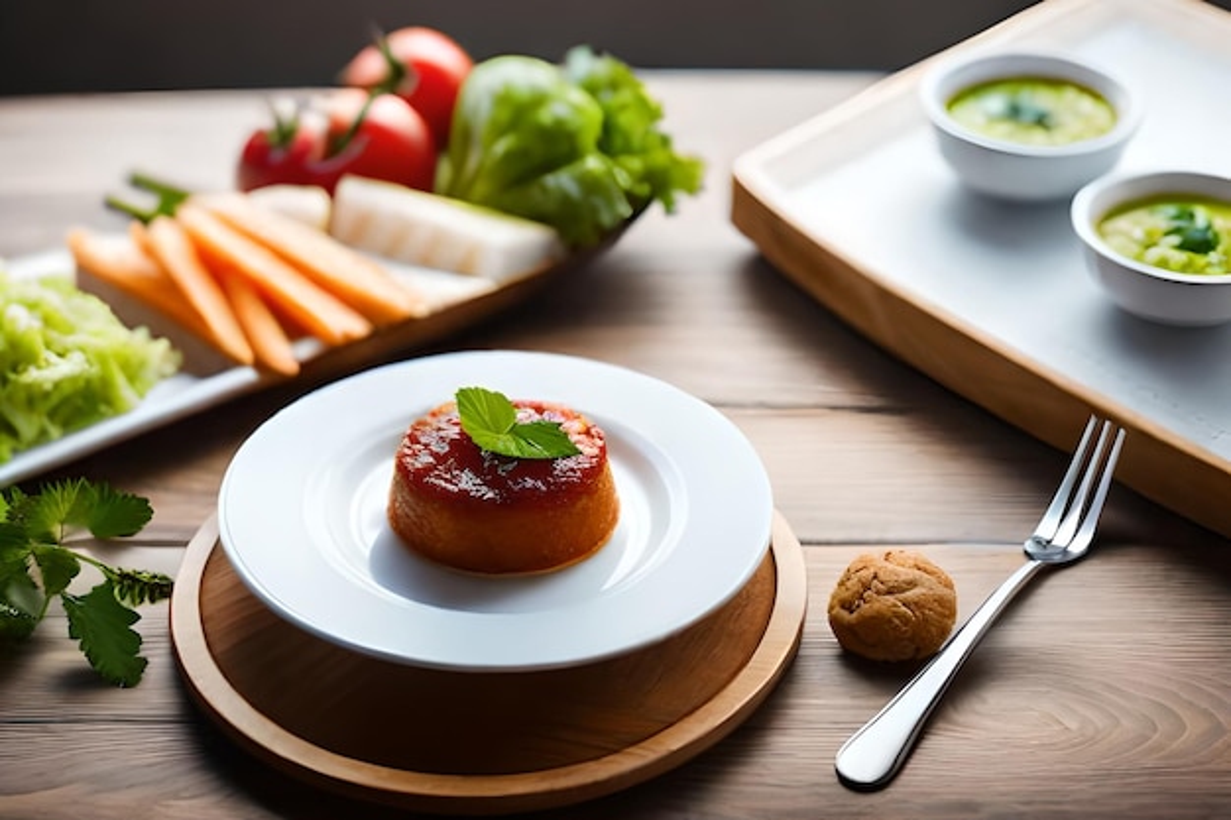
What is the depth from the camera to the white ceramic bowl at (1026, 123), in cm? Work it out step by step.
Edge pixels: (925, 112), (1139, 114)
Real size parallel to the image plane ~ 9.9 cm
Apparent size = sqrt((1139 - 925)**2 + (114 - 112)**2) = 214 px
Focal length ~ 1980 px
Distance = focal length * real size / apparent size = 1980 * 9.9 / 214 = 91.6 cm
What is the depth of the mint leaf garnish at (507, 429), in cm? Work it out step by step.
Edge pixels: (456, 392), (577, 454)
Real size parallel to the image plane ~ 4.7 cm
Apparent size = sqrt((577 - 456)**2 + (454 - 392)**2) = 136 px
Distance = focal length * real size / apparent size = 1980 * 4.7 / 136 = 68.4 cm
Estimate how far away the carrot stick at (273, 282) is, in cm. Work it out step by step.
Edge pixels: (176, 213), (356, 339)
Real size parallel to the image plane ~ 9.7 cm
Apparent size = sqrt((356 - 176)**2 + (339 - 213)**2) = 220 px
Distance = focal length * real size / apparent size = 1980 * 9.7 / 220 = 87.3 cm
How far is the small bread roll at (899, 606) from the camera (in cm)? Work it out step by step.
Edge pixels: (827, 606), (957, 606)
Real size parallel to the image plane ~ 4.5 cm
Apparent size = 957 - 827 = 130 px
Distance = focal length * real size / apparent size = 1980 * 4.5 / 130 = 68.5 cm
